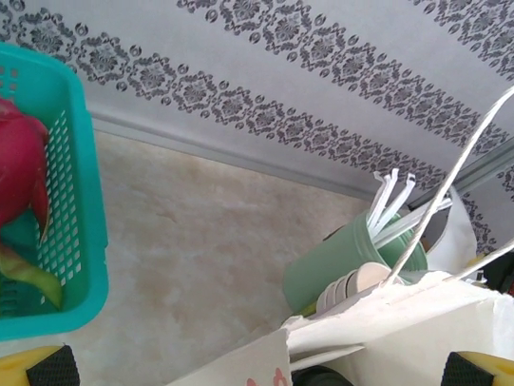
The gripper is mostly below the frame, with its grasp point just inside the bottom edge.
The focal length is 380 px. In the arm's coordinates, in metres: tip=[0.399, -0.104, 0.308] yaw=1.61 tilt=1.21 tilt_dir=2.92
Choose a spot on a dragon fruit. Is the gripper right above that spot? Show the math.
Dragon fruit: pixel (2, 142)
Spot straight below the gripper: below the image
Gap right in the image ≈ -0.116 m
Gap up in the image ≈ 0.199 m
Image right, in the arm's axes = (cos(yaw), sin(yaw)) = (cos(1.61), sin(1.61)) = (-0.039, 0.999)
Image up, in the arm's axes = (-sin(yaw), cos(yaw)) = (-0.999, -0.039)
Move = gap right · image right + gap up · image up = -0.116 · (-0.039, 0.999) + 0.199 · (-0.999, -0.039) = (-0.194, -0.124) m
New position = tip + move = (0.399, -0.104) + (-0.194, -0.124) = (0.205, -0.228) m
Distance to move = √((-0.194)² + (-0.124)²) = 0.230 m
Lined up (within 0.02 m)? 0.230 ≥ 0.02, so no
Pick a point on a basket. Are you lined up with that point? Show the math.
Basket: pixel (23, 76)
Spot straight below the gripper: below the image
Gap right in the image ≈ -0.135 m
Gap up in the image ≈ 0.294 m
Image right, in the arm's axes = (cos(yaw), sin(yaw)) = (cos(1.61), sin(1.61)) = (-0.039, 0.999)
Image up, in the arm's axes = (-sin(yaw), cos(yaw)) = (-0.999, -0.039)
Move = gap right · image right + gap up · image up = -0.135 · (-0.039, 0.999) + 0.294 · (-0.999, -0.039) = (-0.288, -0.146) m
New position = tip + move = (0.399, -0.104) + (-0.288, -0.146) = (0.111, -0.250) m
Distance to move = √((-0.288)² + (-0.146)²) = 0.323 m
Lined up (within 0.02 m)? 0.323 ≥ 0.02, so no
